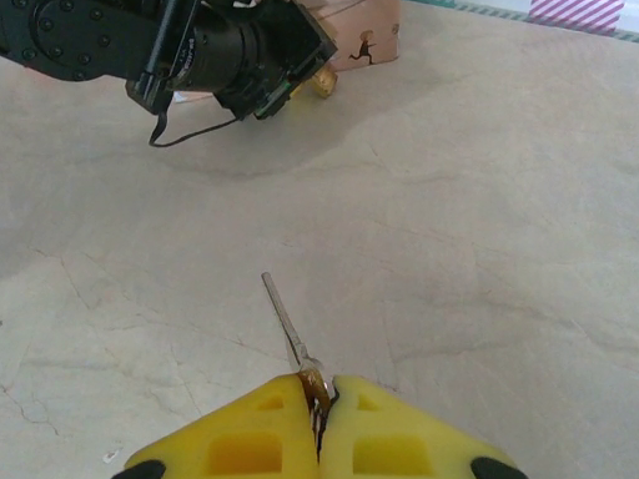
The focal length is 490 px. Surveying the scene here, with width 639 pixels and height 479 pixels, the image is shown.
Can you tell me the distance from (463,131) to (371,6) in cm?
14.6

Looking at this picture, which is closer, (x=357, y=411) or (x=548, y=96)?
(x=357, y=411)

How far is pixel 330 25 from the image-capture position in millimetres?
446

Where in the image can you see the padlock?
[320,81]

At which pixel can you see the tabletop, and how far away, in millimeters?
(514, 196), 358 millimeters

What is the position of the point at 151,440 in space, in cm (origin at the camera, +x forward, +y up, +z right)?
(27.1, -11.1, -9.3)

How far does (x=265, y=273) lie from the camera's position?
335 millimetres

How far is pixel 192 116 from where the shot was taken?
0.464m

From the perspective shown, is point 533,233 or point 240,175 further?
point 240,175

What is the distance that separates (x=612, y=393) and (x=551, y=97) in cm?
26.8

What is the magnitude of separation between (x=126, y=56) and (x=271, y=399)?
0.759ft

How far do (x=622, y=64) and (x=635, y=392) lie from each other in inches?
12.78

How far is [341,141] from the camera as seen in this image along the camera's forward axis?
41.8cm

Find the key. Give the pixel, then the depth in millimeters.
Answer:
(286, 321), 311 millimeters

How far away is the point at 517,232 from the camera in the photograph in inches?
13.30

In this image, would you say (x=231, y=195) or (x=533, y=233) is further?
(x=231, y=195)

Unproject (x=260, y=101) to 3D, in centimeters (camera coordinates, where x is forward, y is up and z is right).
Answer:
(38.2, 10.9, -4.7)

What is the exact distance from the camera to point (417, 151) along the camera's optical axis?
0.400 metres

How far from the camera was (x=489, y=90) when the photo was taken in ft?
1.451

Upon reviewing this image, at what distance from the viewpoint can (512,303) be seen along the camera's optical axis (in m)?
0.304
